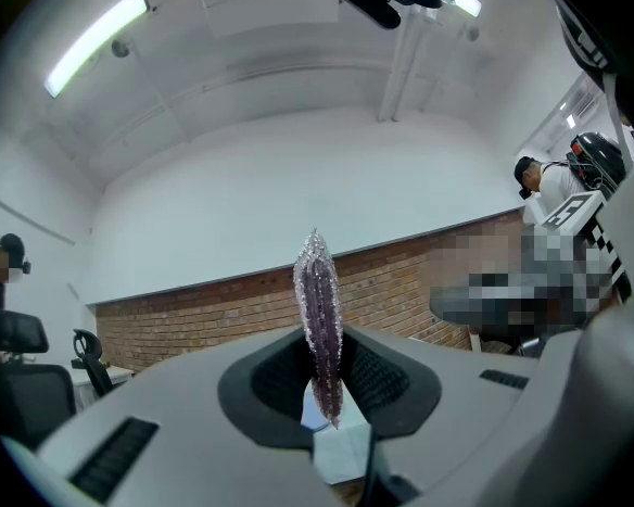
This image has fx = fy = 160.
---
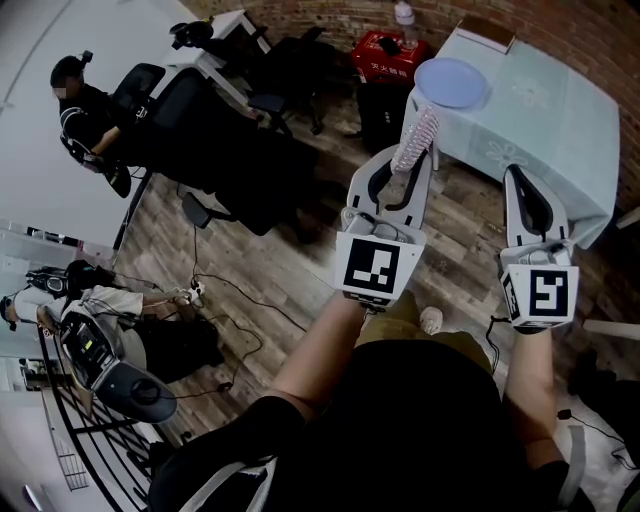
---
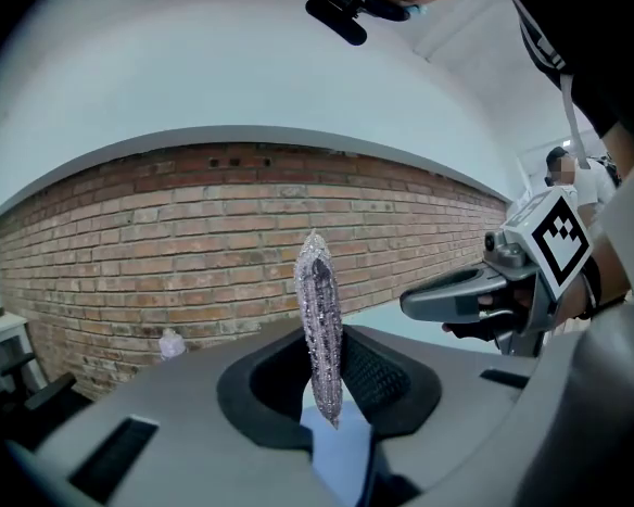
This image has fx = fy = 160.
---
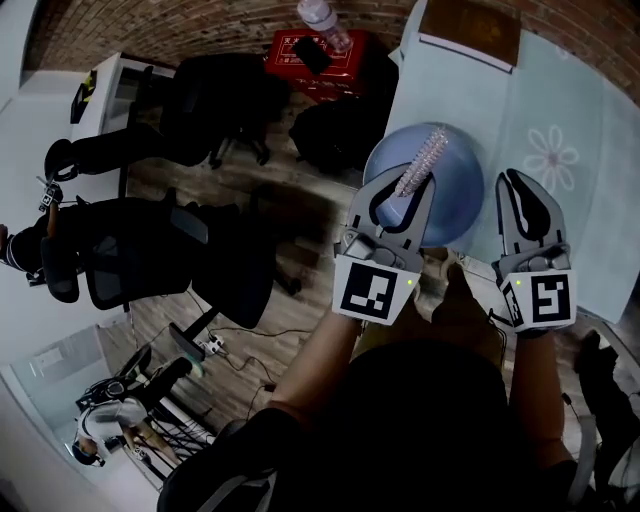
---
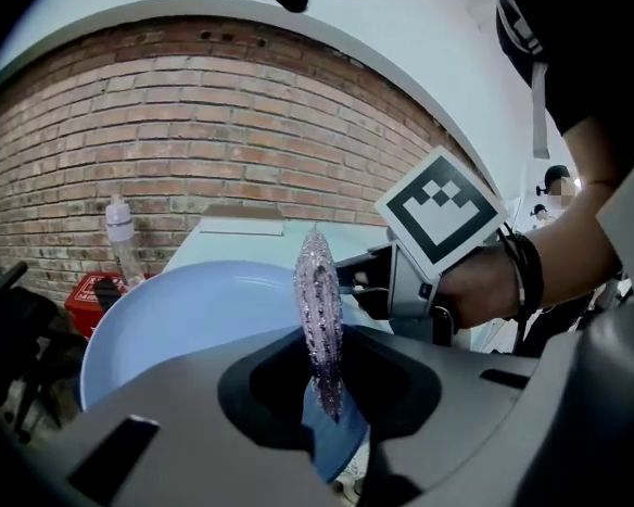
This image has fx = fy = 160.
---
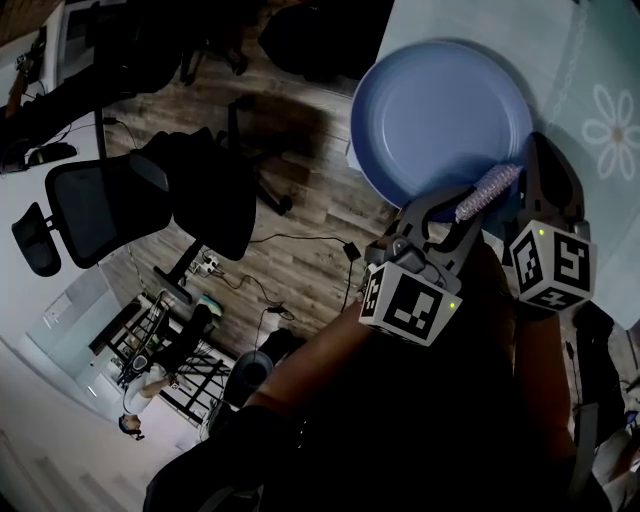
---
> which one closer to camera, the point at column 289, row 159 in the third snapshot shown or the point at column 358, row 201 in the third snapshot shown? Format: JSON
{"estimate": "point at column 289, row 159 in the third snapshot shown"}
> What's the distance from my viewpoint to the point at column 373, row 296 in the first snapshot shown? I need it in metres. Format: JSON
{"estimate_m": 1.114}
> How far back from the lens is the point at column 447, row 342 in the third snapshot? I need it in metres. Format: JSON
{"estimate_m": 0.346}
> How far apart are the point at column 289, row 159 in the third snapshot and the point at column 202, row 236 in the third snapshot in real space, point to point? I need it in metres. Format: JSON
{"estimate_m": 0.431}
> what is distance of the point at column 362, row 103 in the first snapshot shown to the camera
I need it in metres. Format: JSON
{"estimate_m": 1.538}
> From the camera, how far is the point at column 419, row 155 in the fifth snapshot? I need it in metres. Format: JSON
{"estimate_m": 0.753}
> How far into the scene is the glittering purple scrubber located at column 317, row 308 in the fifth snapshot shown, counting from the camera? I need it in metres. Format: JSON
{"estimate_m": 0.067}
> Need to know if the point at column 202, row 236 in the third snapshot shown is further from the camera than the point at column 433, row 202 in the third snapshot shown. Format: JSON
{"estimate": false}
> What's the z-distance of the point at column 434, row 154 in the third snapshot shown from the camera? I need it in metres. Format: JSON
{"estimate_m": 0.695}
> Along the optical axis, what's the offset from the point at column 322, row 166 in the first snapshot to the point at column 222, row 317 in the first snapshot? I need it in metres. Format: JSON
{"estimate_m": -0.211}
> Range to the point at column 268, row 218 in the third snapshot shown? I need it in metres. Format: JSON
{"estimate_m": 0.563}
